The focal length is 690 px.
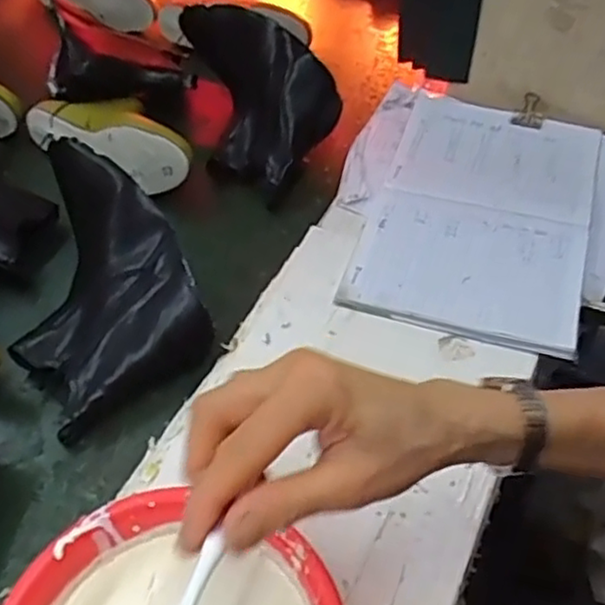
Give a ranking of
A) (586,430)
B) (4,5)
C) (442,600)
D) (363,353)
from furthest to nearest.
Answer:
(4,5), (363,353), (442,600), (586,430)

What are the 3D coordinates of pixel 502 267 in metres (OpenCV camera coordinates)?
(0.183, -0.032, 0.627)

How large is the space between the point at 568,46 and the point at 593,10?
0.042 metres

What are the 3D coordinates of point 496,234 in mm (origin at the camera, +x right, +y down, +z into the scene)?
(184, -65, 651)

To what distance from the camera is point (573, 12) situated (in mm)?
677

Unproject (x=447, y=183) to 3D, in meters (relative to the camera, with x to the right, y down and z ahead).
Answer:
(0.148, -0.121, 0.700)

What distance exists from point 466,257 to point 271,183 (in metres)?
0.231

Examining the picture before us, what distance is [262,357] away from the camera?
0.576 meters

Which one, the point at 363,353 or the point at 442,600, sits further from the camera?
the point at 363,353

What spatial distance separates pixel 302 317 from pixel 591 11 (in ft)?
1.372

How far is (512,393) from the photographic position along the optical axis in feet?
1.160

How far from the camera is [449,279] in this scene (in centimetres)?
61.3

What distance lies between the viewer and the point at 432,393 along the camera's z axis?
336mm

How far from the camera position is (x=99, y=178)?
0.632 m

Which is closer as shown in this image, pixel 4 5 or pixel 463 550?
pixel 463 550

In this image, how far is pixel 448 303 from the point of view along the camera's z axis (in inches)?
23.37

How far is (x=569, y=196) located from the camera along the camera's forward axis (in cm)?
69.0

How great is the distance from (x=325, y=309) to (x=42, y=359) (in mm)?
247

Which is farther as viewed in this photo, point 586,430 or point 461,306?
point 461,306

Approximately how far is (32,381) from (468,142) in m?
0.507

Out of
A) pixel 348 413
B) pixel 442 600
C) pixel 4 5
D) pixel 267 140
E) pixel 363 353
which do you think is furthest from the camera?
pixel 4 5

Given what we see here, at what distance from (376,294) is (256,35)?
1.159 feet

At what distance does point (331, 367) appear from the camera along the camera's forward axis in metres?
0.315
